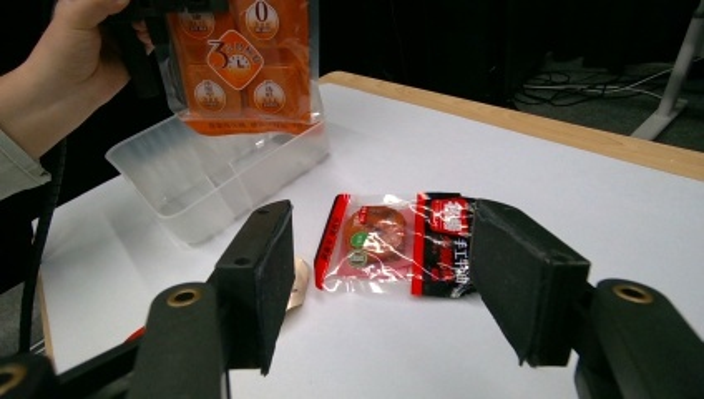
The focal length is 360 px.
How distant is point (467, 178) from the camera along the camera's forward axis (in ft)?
1.265

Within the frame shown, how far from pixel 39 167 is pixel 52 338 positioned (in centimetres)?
16.9

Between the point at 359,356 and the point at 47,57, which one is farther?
the point at 47,57

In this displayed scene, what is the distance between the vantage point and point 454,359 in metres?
0.246

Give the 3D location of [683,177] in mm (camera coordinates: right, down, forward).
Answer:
(300, -20, 325)

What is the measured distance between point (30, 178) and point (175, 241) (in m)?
0.150

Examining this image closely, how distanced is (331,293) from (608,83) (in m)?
1.987

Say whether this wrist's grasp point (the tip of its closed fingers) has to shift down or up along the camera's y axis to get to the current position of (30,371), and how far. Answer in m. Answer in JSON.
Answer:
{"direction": "down", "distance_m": 0.018}

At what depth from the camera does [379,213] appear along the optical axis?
1.118 feet

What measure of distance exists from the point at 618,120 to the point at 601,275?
1597 mm

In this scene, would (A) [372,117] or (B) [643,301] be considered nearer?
(B) [643,301]

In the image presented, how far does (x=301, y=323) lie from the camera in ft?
0.960

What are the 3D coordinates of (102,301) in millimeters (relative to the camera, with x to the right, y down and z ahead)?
(-251, 103, 361)

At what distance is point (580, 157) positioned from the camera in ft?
1.224

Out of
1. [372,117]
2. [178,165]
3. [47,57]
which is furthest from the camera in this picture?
[372,117]

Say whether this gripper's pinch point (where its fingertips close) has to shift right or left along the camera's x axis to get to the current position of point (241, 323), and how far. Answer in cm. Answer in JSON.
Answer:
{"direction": "left", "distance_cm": 3.1}

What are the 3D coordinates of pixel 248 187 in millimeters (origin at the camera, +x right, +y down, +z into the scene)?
(-114, -14, 400)

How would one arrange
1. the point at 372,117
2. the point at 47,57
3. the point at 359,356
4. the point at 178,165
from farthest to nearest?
the point at 372,117, the point at 178,165, the point at 47,57, the point at 359,356

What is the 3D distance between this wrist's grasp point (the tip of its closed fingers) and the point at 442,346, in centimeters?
18.1

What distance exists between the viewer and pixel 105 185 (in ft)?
1.785

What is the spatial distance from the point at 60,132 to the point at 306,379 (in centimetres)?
35.2

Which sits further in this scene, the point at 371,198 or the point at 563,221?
the point at 371,198

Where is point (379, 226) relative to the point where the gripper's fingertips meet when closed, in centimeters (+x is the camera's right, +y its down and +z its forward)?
(1.6, 1.8, 21.5)

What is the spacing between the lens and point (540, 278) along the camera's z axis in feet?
0.229

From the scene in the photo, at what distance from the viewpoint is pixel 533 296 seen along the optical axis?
0.072 metres

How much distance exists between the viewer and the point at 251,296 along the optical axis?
0.070 metres

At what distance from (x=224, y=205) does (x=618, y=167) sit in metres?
0.401
